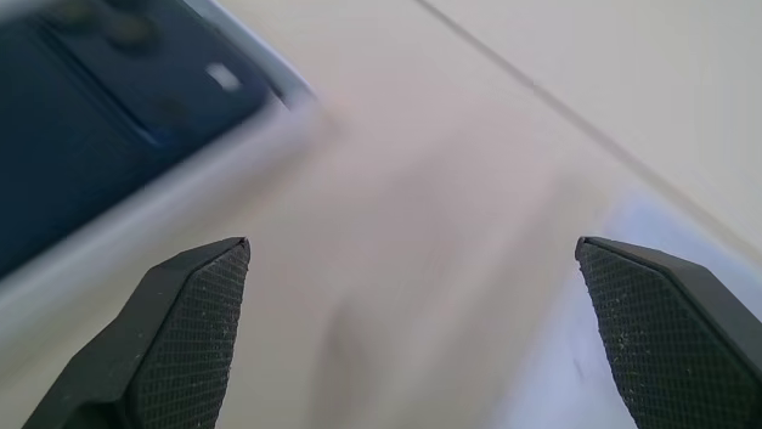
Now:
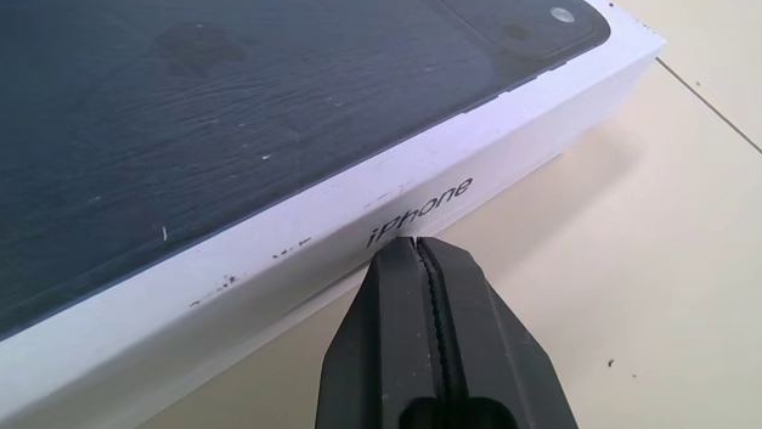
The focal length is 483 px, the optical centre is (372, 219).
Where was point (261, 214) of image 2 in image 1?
out of view
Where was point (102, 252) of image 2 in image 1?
out of view
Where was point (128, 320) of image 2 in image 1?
out of view
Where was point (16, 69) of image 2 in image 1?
out of view
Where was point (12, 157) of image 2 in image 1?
out of view
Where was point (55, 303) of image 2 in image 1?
out of view
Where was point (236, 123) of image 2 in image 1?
out of view
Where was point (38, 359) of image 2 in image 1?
out of view
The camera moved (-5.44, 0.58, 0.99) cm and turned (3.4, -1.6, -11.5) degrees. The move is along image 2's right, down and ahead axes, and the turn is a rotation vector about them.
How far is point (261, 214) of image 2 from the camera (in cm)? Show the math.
Match in image 1: out of view, so can't triangulate
Depth ~ 7.7 cm
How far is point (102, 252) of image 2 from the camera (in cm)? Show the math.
Match in image 1: out of view, so can't triangulate
Depth ~ 7.0 cm
